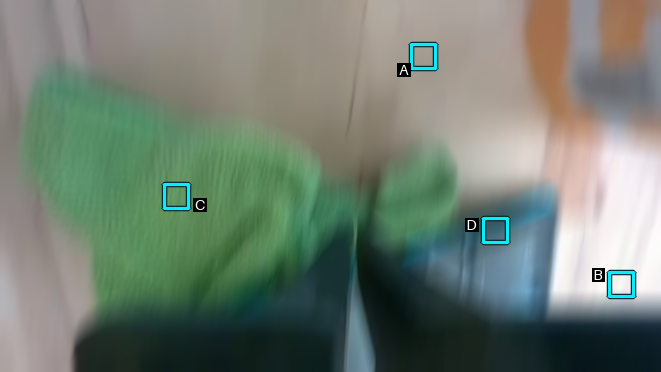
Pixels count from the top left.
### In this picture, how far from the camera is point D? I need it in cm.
13.9 cm

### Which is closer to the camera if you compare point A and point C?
point C

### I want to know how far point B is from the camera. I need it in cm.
20.7 cm

